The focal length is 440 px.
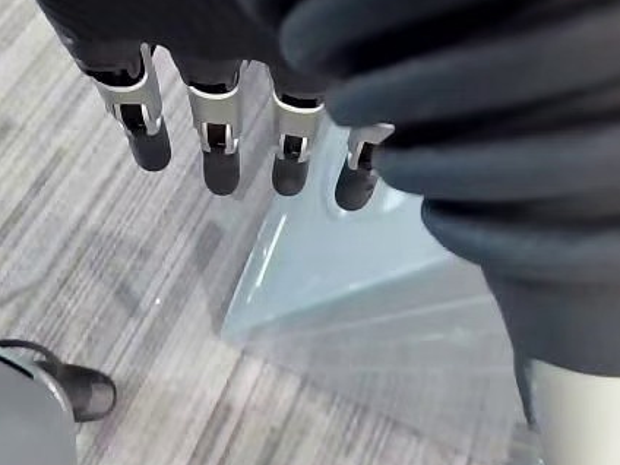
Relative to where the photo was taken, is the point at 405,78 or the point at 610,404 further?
the point at 610,404

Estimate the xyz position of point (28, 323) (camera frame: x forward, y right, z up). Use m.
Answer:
(0.543, -0.346, -0.113)

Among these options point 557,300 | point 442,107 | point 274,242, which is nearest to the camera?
point 442,107

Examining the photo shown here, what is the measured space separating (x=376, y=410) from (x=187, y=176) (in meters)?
0.44

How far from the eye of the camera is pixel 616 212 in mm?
67

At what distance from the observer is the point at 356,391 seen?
59.0 centimetres

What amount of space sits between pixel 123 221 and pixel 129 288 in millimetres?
92

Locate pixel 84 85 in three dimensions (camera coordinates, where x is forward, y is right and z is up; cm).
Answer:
(64.7, -32.0, 20.6)

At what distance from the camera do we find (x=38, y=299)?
554 millimetres

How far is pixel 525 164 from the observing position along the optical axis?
0.206 feet

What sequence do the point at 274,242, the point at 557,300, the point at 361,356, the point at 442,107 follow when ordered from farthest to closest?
the point at 274,242 > the point at 361,356 > the point at 557,300 > the point at 442,107

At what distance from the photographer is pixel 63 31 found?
0.10 metres

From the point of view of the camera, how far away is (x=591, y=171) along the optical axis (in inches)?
2.30

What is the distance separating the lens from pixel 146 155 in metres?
0.17

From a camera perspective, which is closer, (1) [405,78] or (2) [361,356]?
(1) [405,78]

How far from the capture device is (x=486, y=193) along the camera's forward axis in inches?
2.77

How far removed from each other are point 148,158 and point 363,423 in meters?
0.57

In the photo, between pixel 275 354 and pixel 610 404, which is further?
pixel 275 354

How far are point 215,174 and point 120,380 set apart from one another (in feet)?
1.52

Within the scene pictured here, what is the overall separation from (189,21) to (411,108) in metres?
0.05

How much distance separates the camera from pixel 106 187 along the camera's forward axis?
2.001ft

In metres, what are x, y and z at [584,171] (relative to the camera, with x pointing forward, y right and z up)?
(0.059, 0.036, 0.008)

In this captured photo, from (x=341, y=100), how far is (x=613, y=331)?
0.07m
